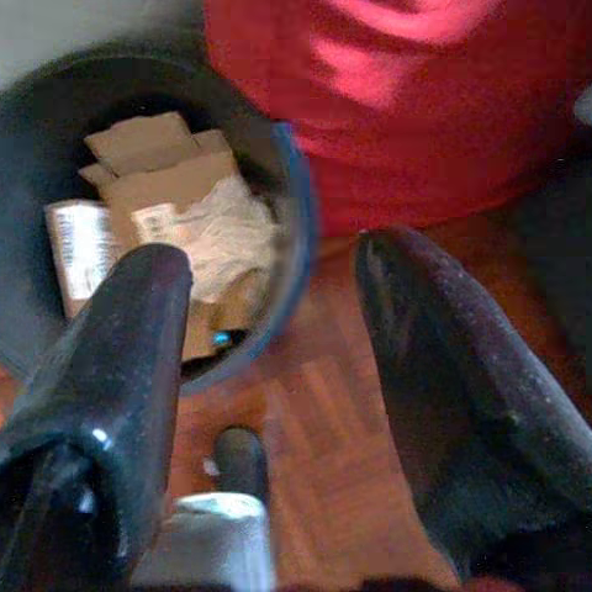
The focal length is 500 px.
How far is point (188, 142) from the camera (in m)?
0.500
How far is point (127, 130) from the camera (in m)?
0.481
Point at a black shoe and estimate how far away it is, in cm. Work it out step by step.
Location: (238, 450)
Edge pixels: (216, 466), (267, 466)
Apparent size = 267 - 216 = 51 px
Real size ~ 6.1 cm
Distance from the camera = focal length * real size / apparent size = 500 * 6.1 / 51 = 59.8 cm
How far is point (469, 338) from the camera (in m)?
0.063
